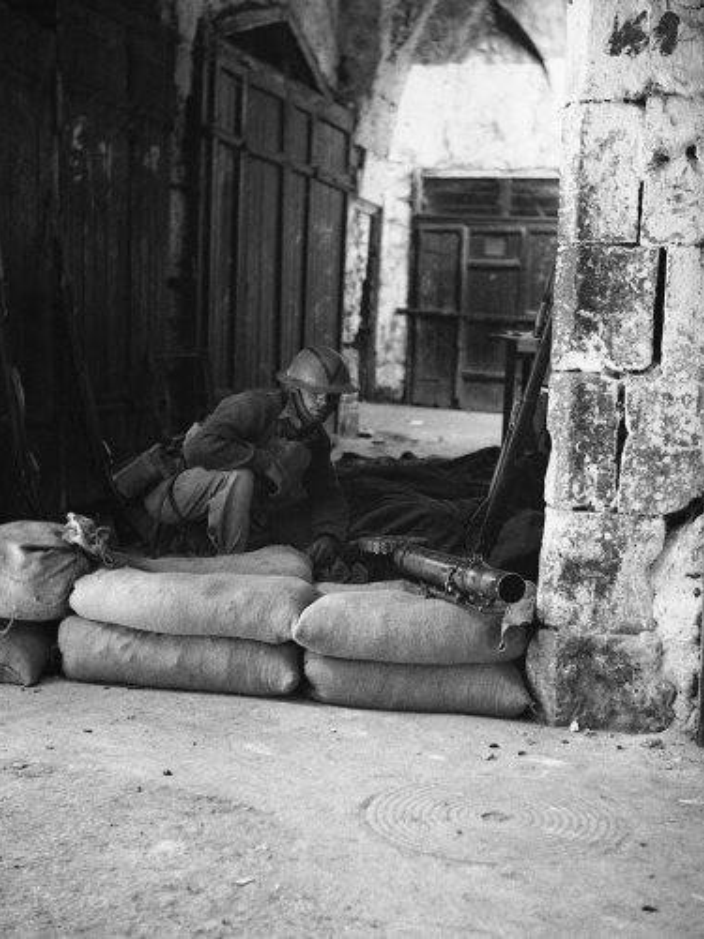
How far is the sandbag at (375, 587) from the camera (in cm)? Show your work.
Endpoints: (315, 588), (420, 588)
True span ≈ 38.3 cm
Span in pixels = 420 - 315 = 105 px
Focal length ≈ 1230 px
Depth = focal length × true span / span in pixels = 1230 × 38.3 / 105 = 448.7 cm
